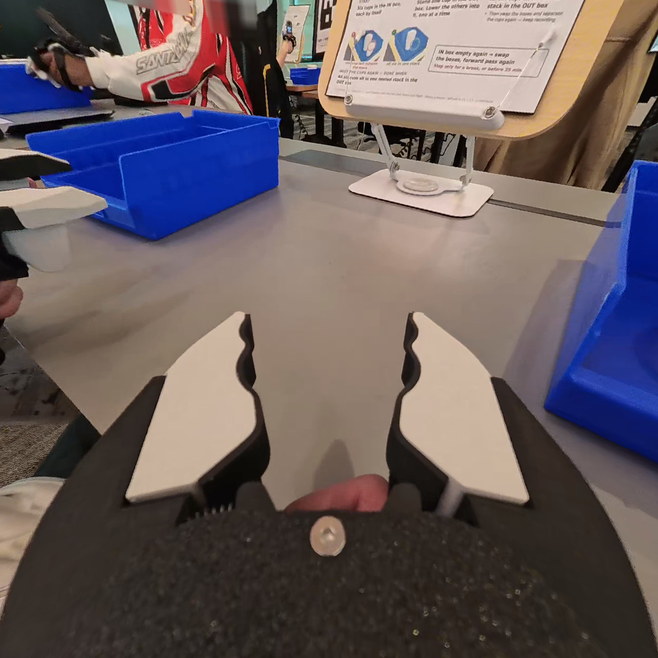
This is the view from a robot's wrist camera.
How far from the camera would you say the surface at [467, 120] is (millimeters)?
356
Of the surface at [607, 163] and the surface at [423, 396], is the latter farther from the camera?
No
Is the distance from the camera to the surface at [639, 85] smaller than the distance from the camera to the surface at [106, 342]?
No
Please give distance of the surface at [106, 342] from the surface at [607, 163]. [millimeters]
2032
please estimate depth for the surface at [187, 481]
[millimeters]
60
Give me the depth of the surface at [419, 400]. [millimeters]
80
